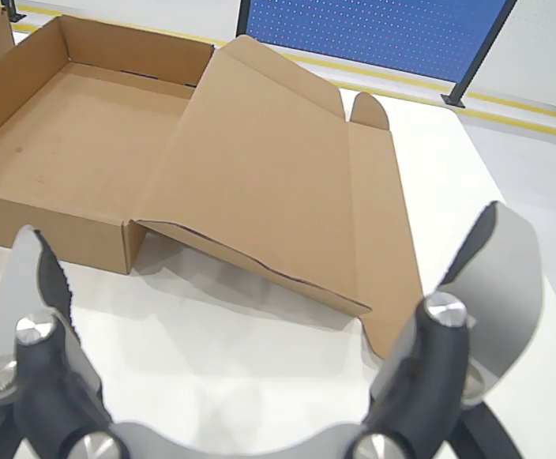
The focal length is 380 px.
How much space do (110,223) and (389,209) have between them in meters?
0.297

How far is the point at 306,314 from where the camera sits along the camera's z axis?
0.328m

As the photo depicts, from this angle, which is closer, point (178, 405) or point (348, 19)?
point (178, 405)

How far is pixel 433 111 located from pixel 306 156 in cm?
30.7

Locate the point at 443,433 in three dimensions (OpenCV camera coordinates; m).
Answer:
(0.029, 0.036, 0.069)

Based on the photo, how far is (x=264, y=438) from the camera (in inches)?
10.21

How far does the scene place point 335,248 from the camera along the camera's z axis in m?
0.342

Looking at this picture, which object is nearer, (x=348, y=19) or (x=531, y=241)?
(x=531, y=241)

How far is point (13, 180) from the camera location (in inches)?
13.54

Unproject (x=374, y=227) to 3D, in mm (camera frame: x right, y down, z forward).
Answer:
(102, -2, 406)

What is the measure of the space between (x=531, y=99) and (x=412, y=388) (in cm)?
312.7

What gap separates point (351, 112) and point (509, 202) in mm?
1651

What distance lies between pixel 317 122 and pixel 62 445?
457 millimetres

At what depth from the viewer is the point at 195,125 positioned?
0.356 m

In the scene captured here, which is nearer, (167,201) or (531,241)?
(531,241)

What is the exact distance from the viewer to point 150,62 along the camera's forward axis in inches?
19.02

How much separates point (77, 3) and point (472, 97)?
2619 millimetres

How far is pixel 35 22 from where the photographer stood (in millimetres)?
2065

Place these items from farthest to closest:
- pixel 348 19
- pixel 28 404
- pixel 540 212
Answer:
pixel 348 19, pixel 540 212, pixel 28 404

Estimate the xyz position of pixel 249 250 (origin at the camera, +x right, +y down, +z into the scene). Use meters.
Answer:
(-0.021, 0.016, 0.290)

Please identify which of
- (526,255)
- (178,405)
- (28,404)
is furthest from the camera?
(178,405)

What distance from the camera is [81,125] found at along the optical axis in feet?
1.362

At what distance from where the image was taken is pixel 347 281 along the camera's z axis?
0.323 meters
